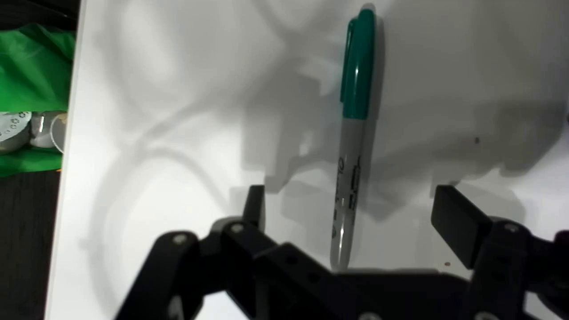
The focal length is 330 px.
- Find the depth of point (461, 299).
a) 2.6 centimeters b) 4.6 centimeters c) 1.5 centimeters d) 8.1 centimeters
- d
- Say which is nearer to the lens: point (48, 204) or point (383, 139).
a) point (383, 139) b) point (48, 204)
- a
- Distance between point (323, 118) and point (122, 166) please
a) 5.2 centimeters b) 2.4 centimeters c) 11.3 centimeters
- c
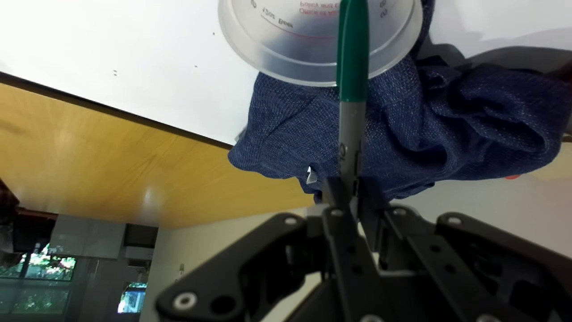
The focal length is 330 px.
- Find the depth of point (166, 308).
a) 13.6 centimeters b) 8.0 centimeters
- b
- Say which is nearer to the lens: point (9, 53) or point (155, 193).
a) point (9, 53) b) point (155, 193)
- a
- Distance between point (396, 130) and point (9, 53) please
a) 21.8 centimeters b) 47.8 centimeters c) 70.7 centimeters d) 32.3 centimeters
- b
